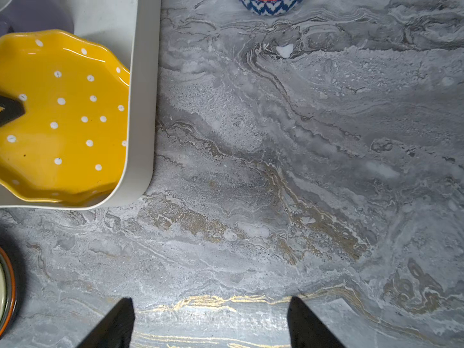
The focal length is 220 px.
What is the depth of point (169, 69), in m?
0.316
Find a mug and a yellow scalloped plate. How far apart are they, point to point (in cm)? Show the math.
Mug: at (14, 15), depth ~ 27.6 cm
Yellow scalloped plate: at (54, 155), depth ~ 26.1 cm
Gap in the image plane ~ 18.2 cm
Depth gap = 27.6 - 26.1 = 1.5 cm
Total distance = sqrt(gap in the image plane**2 + depth gap**2) = sqrt(18.2**2 + 1.5**2) = 18.3 cm
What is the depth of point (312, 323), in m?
0.075
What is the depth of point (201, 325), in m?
0.261
